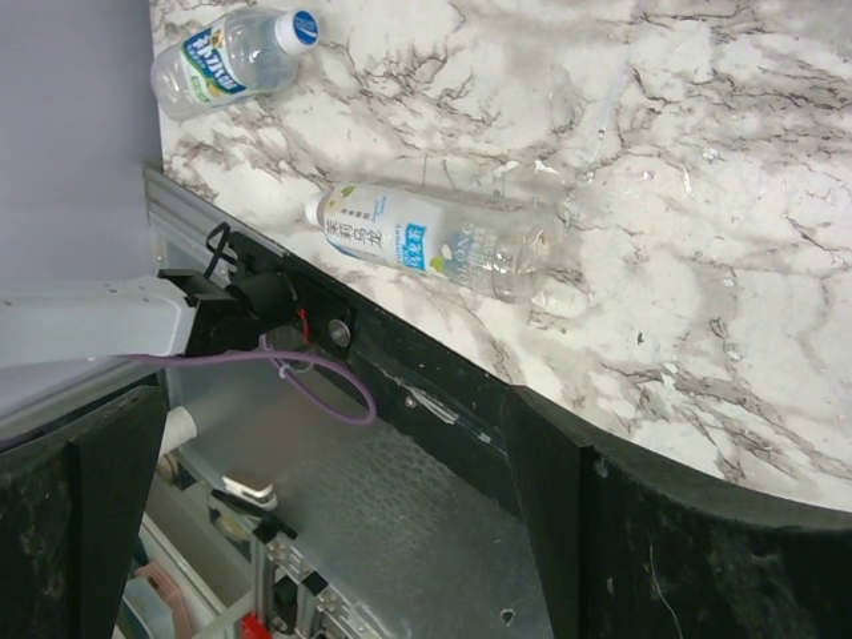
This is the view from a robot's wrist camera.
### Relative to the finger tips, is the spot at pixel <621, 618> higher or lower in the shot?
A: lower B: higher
A

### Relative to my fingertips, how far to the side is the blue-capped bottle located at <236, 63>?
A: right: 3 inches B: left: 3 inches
B

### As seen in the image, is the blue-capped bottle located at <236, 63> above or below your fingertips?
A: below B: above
B

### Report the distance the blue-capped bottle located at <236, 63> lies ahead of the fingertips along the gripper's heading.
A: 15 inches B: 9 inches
A

